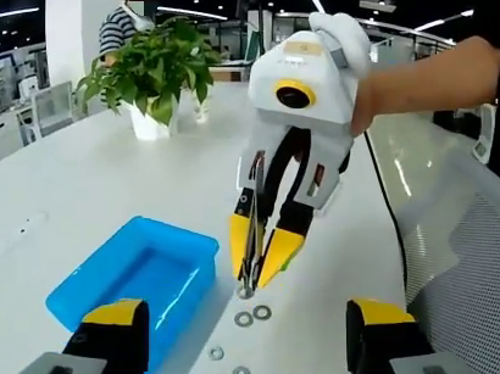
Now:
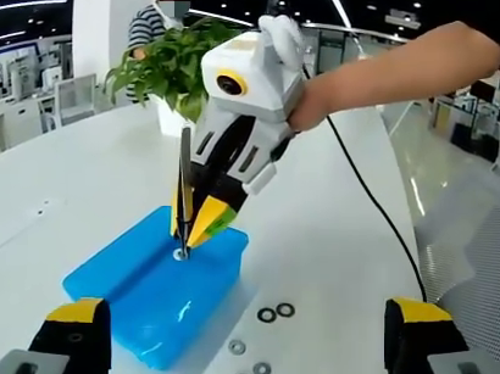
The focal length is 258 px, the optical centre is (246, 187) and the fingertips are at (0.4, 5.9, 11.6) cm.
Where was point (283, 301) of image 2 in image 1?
[259, 304]
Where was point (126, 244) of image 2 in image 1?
[104, 256]
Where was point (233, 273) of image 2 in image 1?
[209, 279]
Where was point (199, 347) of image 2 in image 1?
[179, 354]
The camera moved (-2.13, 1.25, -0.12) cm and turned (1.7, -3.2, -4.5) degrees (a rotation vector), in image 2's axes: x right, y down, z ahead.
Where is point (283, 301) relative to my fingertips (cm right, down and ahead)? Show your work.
Same point in image 1: (259, 304)
Lens distortion: too large to triangulate
Depth ~ 25.5 cm
Right of the camera ~ 4.0 cm
Down from the camera ~ 12.3 cm
From the fingertips = (right, down, depth) - fingertips = (4.0, 12.3, 25.5) - (0.4, 5.9, 11.6) = (3.6, 6.4, 13.9) cm
Is that point where the fingertips would close? no
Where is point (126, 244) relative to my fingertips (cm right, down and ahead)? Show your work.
Same point in image 1: (104, 256)
Lens distortion: too large to triangulate
Depth ~ 25.9 cm
Right of the camera ~ -13.3 cm
Down from the camera ~ 6.3 cm
From the fingertips = (right, down, depth) - fingertips = (-13.3, 6.3, 25.9) - (0.4, 5.9, 11.6) = (-13.7, 0.4, 14.3) cm
Is that point where the fingertips would close? no
